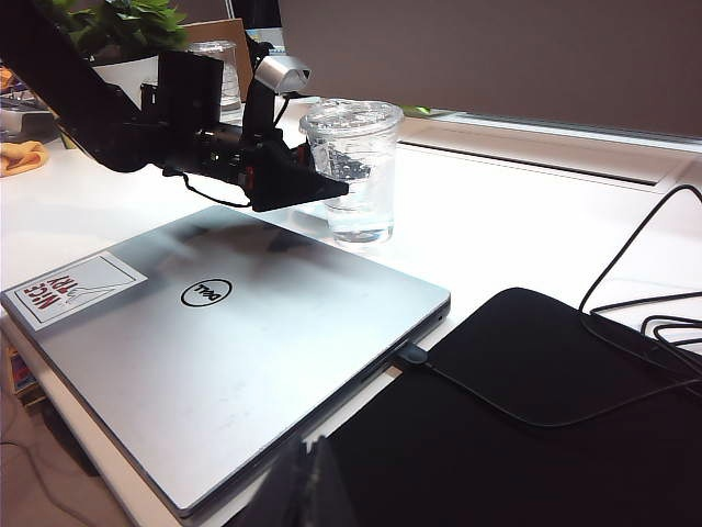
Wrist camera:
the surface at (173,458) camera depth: 10.3 in
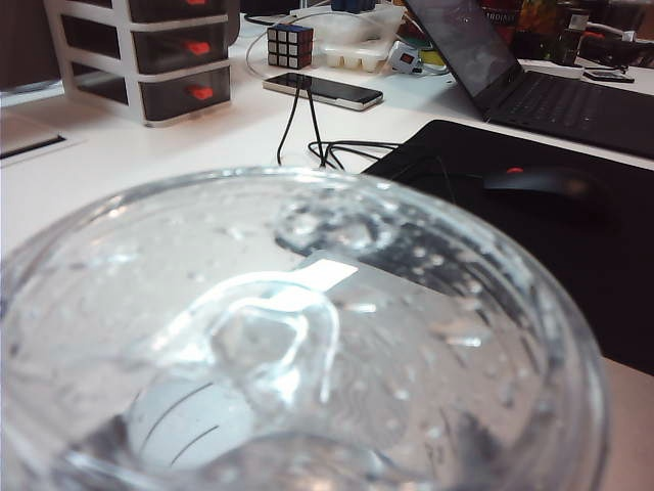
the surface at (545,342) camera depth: 10.1 in
